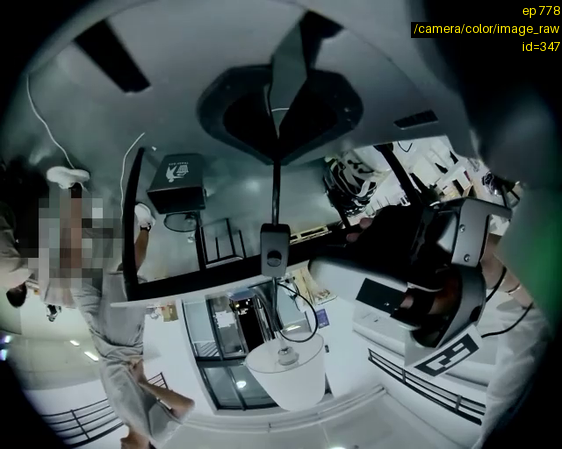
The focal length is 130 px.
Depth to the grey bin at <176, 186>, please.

0.5 meters

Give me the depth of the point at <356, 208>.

1.1 meters

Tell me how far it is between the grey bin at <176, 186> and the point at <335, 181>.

1.0 meters

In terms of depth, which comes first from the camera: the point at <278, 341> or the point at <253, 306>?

the point at <278, 341>

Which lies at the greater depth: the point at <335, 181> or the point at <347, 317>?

the point at <347, 317>

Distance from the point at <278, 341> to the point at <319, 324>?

3.4 meters

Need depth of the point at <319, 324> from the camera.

2.8 meters

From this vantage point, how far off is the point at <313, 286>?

3.1 meters

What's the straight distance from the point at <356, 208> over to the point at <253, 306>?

3.1 meters

